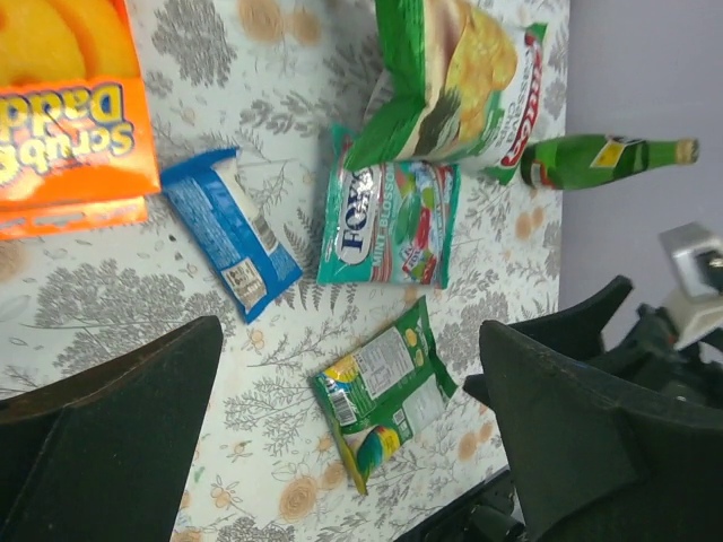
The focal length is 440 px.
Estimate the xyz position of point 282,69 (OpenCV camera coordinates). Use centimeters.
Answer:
(-5.6, -16.6, 35.6)

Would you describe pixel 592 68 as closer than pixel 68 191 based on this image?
No

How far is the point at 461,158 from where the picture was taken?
1.381 feet

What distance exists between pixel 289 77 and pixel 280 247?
141mm

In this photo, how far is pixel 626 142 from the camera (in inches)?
19.69

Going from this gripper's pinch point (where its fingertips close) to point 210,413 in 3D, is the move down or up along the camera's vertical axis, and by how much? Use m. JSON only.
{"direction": "down", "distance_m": 0.090}

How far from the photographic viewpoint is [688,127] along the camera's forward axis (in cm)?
58.6

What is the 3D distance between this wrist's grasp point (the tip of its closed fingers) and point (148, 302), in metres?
0.212

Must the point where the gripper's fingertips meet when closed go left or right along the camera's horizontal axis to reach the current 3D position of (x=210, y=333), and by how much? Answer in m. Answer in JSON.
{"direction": "left", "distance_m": 0.044}

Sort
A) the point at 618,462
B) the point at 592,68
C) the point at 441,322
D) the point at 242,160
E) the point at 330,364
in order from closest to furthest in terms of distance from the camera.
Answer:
1. the point at 618,462
2. the point at 242,160
3. the point at 330,364
4. the point at 441,322
5. the point at 592,68

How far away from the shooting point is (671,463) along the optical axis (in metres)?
0.060

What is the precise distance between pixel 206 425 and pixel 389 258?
0.214m

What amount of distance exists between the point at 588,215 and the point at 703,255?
0.478 metres

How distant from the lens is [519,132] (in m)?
0.447

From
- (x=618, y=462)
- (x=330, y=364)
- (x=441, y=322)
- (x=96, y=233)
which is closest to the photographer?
(x=618, y=462)

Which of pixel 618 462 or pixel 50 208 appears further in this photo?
pixel 50 208

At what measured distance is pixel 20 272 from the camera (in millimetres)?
260

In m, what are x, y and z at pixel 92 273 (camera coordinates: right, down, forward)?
(-0.168, -0.001, 0.284)

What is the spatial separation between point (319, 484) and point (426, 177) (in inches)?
12.36

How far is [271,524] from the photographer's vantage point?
390mm

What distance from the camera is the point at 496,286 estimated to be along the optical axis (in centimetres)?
58.1

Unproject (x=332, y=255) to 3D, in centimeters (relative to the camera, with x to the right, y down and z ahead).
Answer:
(-1.7, -1.7, 38.9)

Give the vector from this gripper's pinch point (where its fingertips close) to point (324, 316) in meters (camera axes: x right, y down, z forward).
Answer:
(-0.024, 0.020, 0.257)

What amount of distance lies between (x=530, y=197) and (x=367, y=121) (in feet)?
1.127

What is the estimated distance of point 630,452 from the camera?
6.9 cm

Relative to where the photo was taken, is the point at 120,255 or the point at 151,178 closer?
the point at 151,178

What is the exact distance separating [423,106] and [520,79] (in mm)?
141
